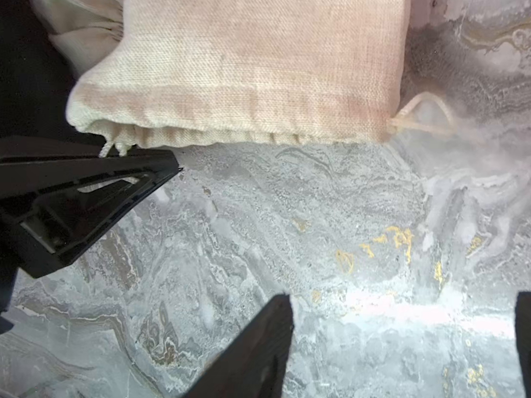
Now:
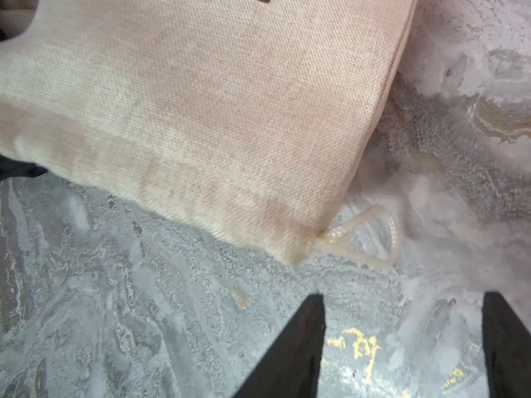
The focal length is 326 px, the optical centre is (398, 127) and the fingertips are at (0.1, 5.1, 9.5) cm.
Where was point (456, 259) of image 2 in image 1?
[463, 155]
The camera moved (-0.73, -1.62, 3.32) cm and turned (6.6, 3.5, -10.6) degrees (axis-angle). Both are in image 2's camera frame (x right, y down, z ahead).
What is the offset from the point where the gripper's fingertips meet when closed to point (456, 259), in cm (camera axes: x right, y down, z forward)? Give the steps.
Same point in image 1: (463, 155)
Lens distortion: small, but non-square pixels can throw off triangulation
Depth by eye ≈ 15.8 cm
Right of the camera ≈ 2.8 cm
Down from the camera ≈ 6.0 cm
Offset = (right, down, depth) - fingertips = (2.8, 6.0, 15.8) - (0.1, 5.1, 9.5) = (2.7, 0.9, 6.3) cm
If I closed now, would that point be between the fingertips? no
